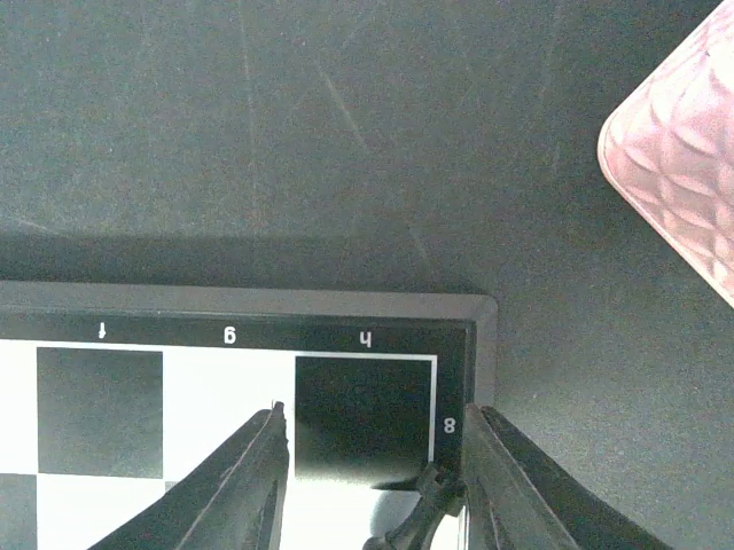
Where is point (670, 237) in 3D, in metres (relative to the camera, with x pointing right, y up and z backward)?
(0.076, 0.010, -0.110)

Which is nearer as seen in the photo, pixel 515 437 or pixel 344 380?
pixel 515 437

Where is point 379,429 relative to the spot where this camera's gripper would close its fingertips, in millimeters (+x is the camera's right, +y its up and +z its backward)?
(1, -2, -8)

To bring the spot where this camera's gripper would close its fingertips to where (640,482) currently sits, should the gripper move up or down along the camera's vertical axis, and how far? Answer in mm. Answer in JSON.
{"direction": "down", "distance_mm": 21}

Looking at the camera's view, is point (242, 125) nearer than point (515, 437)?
No

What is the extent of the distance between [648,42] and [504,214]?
0.056 m

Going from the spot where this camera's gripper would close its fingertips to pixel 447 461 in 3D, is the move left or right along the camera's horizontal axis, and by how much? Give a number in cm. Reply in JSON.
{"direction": "right", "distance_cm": 1.7}

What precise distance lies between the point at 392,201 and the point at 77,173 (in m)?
0.085

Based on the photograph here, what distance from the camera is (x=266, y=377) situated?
10.4cm

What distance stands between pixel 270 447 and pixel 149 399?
43 mm

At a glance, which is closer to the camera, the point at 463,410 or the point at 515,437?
the point at 515,437

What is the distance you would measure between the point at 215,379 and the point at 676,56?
12.6cm

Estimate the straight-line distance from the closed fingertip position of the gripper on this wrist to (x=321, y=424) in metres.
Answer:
0.015

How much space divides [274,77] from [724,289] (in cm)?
12.4

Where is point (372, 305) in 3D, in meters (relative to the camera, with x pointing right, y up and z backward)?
(0.002, -0.007, -0.103)

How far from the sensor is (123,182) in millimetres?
119

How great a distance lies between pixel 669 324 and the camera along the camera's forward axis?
11.5 cm

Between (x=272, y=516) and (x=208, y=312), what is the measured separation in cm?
4.6

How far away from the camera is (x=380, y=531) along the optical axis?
0.345 ft

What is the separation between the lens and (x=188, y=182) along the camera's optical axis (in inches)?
4.67

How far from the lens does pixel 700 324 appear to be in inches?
4.52

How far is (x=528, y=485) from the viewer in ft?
0.198

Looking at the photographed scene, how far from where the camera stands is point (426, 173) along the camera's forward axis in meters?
0.116

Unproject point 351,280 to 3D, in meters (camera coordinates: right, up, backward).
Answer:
(-0.003, -0.001, -0.118)

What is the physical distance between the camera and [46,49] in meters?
0.118
